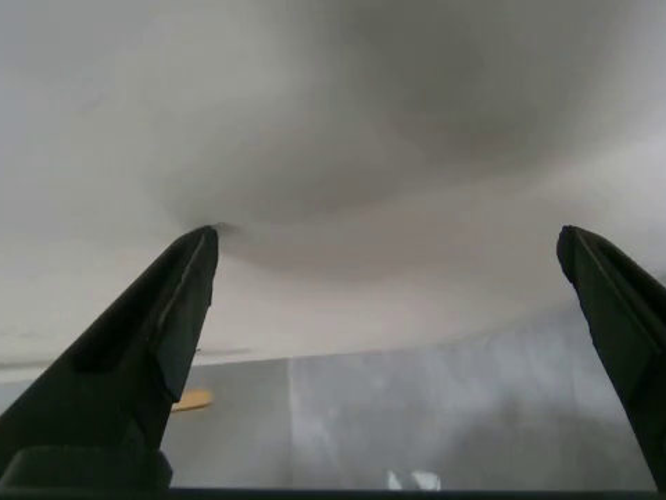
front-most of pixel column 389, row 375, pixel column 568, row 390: pixel column 568, row 390
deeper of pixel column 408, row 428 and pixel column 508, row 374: pixel column 408, row 428
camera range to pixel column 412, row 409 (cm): 78.9
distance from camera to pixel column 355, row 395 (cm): 87.3
